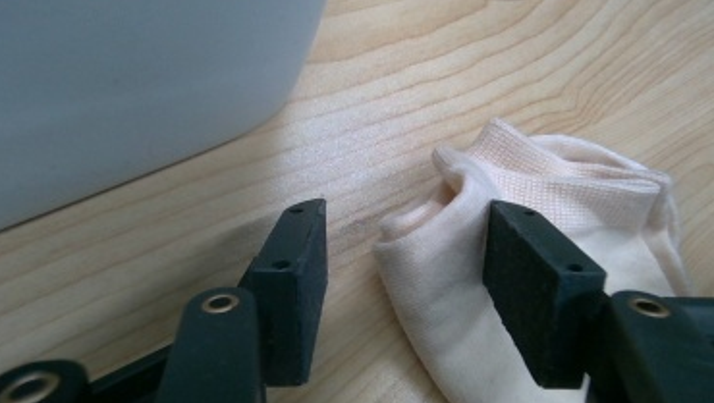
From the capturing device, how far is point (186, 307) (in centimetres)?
6.5

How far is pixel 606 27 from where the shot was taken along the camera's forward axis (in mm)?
219

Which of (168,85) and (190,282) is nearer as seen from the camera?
(168,85)

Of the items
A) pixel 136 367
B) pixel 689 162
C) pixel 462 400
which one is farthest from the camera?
pixel 689 162

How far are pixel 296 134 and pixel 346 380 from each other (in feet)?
0.241

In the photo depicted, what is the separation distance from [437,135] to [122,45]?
0.105 metres

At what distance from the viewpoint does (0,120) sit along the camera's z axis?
66mm

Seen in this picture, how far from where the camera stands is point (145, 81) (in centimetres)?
7.8

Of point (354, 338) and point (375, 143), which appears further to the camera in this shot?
point (375, 143)

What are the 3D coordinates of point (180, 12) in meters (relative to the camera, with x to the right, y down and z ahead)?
(-0.028, -0.030, 0.068)

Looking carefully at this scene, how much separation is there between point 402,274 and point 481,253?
0.068ft

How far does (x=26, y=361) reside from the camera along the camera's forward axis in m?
0.088

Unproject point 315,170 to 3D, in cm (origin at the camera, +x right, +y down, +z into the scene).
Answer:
(-1.3, -0.9, 12.8)

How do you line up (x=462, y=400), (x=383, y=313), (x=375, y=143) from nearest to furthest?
(x=462, y=400)
(x=383, y=313)
(x=375, y=143)

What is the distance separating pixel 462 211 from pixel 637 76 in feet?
0.574

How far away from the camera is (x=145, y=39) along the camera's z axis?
0.069m

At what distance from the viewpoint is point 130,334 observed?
95 mm

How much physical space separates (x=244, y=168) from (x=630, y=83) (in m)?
0.193

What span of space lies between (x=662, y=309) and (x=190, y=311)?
0.072m

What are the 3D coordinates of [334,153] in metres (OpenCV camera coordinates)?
(-0.007, -0.015, 0.133)

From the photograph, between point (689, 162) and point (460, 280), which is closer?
point (460, 280)

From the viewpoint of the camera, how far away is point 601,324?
6.5 centimetres

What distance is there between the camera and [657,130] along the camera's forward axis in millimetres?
194
